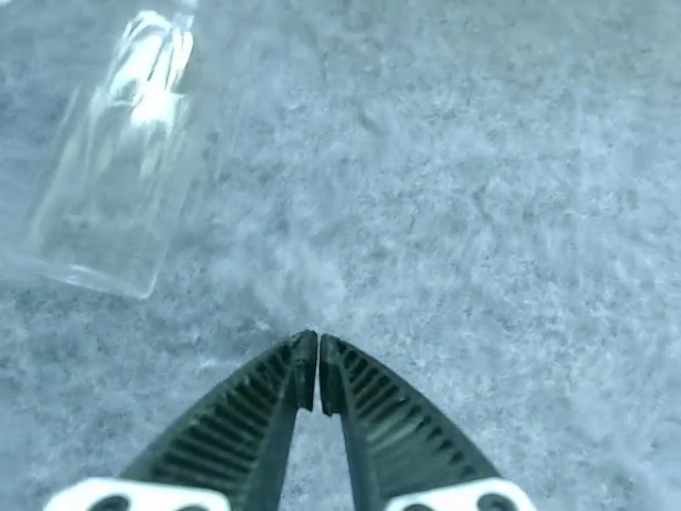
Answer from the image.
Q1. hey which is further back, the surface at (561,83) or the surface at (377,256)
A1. The surface at (561,83).

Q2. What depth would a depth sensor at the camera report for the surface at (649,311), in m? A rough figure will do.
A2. About 0.18 m.

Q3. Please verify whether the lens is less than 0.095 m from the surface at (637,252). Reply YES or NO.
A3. NO.

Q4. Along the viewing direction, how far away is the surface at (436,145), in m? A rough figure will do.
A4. About 0.19 m.

